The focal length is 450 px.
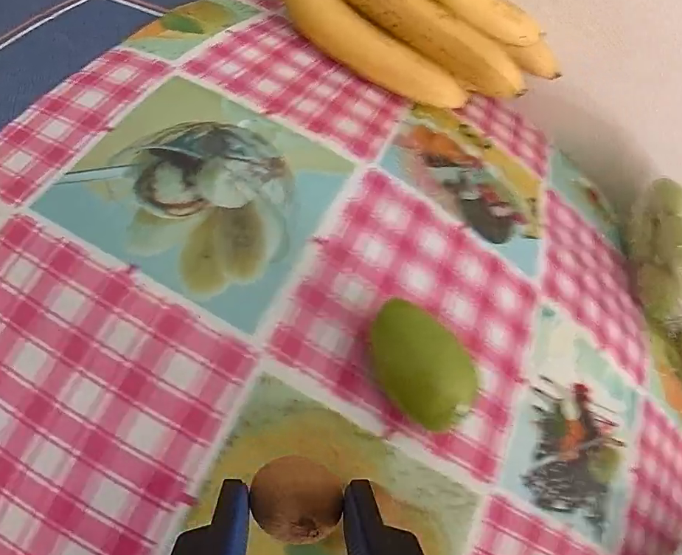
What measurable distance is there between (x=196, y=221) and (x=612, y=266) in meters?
0.319

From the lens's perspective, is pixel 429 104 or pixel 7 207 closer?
pixel 7 207

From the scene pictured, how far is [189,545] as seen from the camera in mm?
80

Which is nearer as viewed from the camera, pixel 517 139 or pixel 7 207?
pixel 7 207

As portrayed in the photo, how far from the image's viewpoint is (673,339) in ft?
1.101

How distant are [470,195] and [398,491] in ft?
0.604

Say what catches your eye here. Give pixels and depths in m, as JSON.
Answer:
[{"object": "checked tablecloth", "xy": [58, 388], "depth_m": 0.135}, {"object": "small brown kiwi", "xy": [296, 500], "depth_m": 0.109}]

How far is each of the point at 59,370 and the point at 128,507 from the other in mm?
56

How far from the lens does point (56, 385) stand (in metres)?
0.135

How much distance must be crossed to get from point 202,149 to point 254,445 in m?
0.142

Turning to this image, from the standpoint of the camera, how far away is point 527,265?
26.8 cm

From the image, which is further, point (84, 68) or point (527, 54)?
point (527, 54)

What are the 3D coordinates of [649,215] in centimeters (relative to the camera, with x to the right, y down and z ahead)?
(26.1, -6.8, 31.9)

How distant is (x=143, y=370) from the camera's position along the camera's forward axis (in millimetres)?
151

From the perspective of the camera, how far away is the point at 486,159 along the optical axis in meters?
0.312

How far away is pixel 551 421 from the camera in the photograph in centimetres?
22.2

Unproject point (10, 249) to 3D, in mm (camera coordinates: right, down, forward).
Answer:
(-132, -19, 150)

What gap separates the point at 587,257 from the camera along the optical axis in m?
0.314
